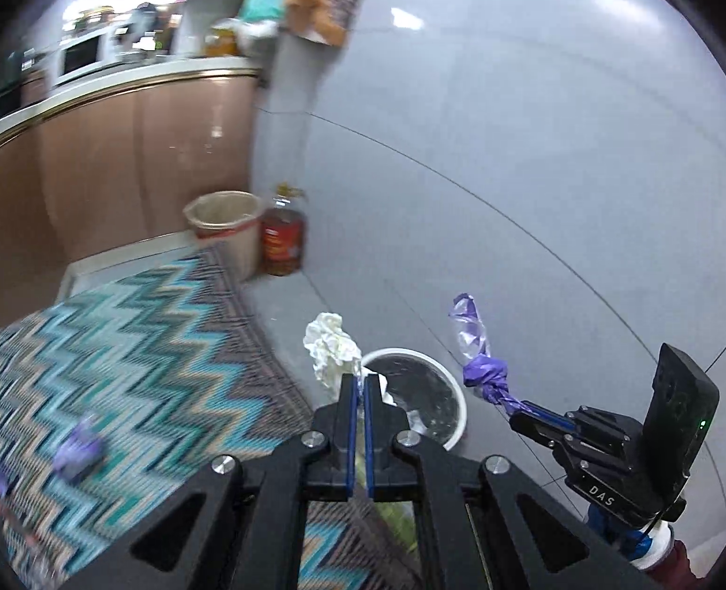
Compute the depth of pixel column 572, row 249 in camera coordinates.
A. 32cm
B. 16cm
A
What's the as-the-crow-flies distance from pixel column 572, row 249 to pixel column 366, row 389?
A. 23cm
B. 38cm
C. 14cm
B
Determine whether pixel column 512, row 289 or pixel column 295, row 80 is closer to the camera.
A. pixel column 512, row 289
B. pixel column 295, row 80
A
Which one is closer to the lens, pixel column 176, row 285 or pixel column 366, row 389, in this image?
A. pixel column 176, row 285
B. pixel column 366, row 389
B
